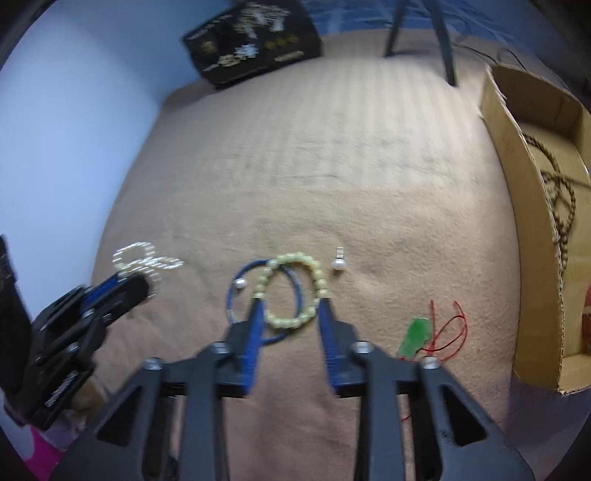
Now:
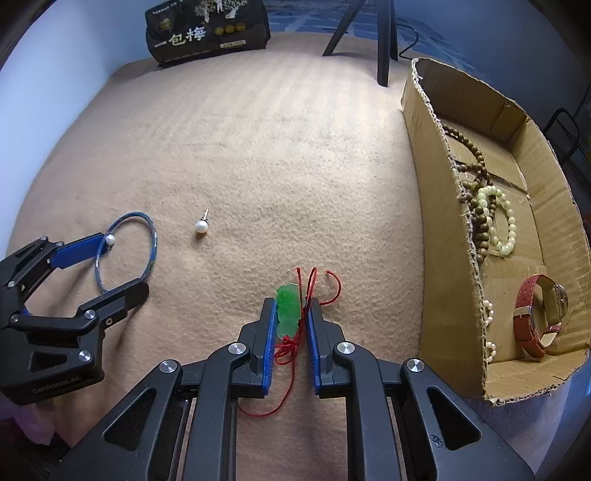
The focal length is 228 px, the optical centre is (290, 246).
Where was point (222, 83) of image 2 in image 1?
[301, 103]
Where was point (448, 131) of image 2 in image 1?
[525, 137]
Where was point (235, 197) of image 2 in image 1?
[365, 233]
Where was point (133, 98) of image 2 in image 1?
[202, 126]
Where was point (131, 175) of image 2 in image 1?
[240, 213]
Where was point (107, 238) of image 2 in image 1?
[233, 280]
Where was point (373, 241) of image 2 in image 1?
[484, 263]
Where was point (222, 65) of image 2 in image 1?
[288, 81]
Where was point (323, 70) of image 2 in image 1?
[395, 76]
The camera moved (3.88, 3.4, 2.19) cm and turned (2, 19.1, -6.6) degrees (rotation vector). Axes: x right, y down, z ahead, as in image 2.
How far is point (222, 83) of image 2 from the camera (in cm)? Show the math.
In image 1: (301, 103)
Lens distortion: too large to triangulate
Estimated depth ≈ 23.2 cm
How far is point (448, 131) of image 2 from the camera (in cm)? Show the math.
In image 1: (525, 137)
Lens distortion: too large to triangulate
Estimated depth ≈ 15.9 cm
